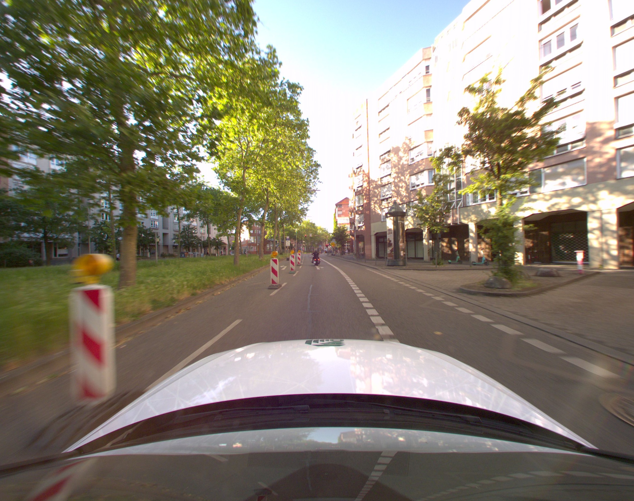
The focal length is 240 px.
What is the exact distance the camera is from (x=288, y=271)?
16.8 meters

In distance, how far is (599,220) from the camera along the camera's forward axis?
1305 cm

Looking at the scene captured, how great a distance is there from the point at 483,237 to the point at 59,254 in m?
59.2

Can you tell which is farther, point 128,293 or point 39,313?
point 128,293

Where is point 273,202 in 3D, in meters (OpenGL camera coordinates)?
(-7.15, 6.84, -35.41)

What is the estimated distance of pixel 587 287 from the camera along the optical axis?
26.9ft

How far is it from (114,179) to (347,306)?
6.03m

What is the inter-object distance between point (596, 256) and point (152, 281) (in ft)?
70.5

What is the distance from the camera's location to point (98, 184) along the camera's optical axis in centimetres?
508

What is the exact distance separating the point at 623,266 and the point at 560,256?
5578mm

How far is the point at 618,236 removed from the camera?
46.1 feet

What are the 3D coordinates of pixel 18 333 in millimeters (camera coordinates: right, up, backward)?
(-3995, -1097, -3128)

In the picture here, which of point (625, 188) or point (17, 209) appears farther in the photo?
point (17, 209)

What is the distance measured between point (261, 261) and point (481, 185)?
18.3 meters

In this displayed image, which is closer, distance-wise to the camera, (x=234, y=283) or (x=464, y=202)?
(x=234, y=283)

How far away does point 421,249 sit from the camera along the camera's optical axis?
26835mm

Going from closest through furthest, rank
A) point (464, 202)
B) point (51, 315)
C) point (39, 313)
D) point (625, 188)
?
point (39, 313) < point (51, 315) < point (625, 188) < point (464, 202)

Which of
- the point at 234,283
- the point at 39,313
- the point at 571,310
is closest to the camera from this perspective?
the point at 39,313

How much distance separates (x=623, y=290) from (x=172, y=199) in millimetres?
13972

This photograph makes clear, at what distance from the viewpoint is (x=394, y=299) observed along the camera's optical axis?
7.23 m

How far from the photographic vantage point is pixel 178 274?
1029 cm

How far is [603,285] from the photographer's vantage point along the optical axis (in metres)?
8.31

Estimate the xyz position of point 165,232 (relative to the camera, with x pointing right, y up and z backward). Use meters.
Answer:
(-39.61, 4.08, -60.29)
